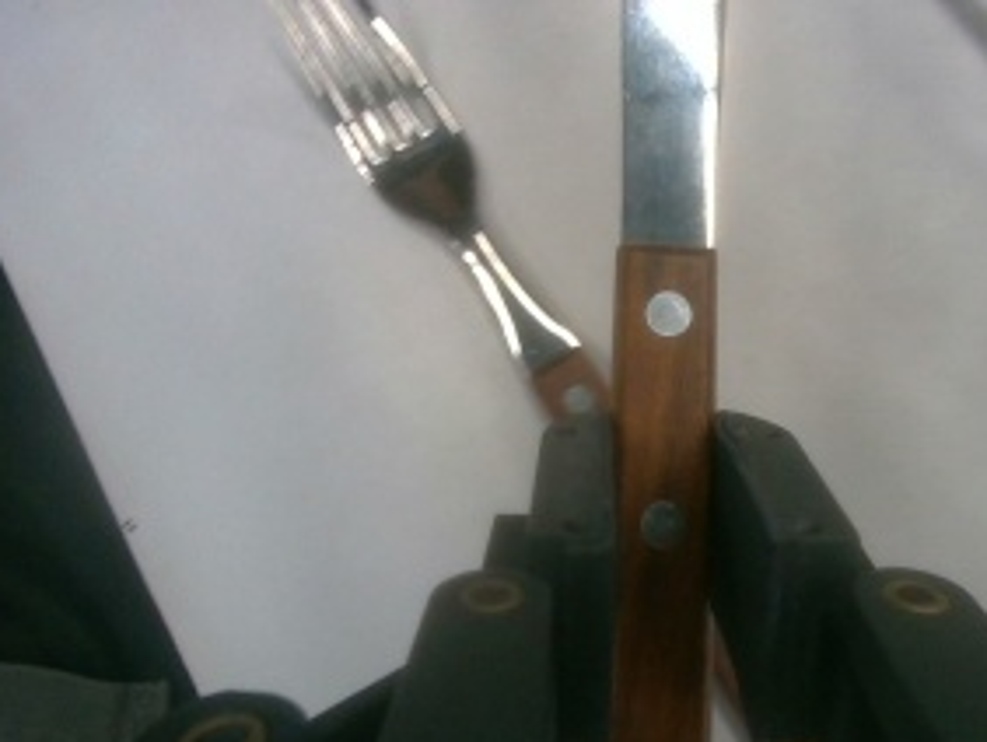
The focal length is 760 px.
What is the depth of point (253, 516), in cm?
16.8
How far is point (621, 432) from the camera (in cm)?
8.7
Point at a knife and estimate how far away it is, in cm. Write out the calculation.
Position in the image: (666, 351)
Opposite edges: (613, 419), (707, 420)
Span in pixels = sqrt((707 - 613)**2 + (420 - 419)**2) = 94 px
Real span ~ 1.1 cm
Depth = focal length * real span / span in pixels = 760 * 1.1 / 94 = 8.9 cm
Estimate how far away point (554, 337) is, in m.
0.17
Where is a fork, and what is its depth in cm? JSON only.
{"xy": [421, 159], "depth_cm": 17.9}
